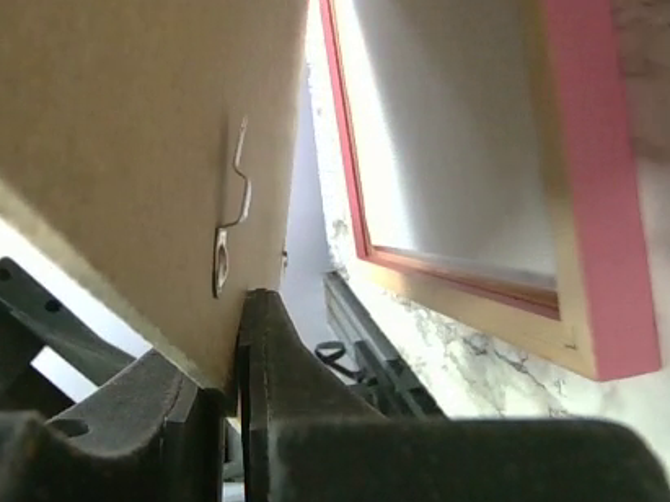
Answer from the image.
- lens-to-point column 305, row 126 distance: 0.779 m
- point column 625, row 418 camera depth: 0.219 m
- point-to-point distance point column 656, row 183–point column 318, row 413: 0.143 m
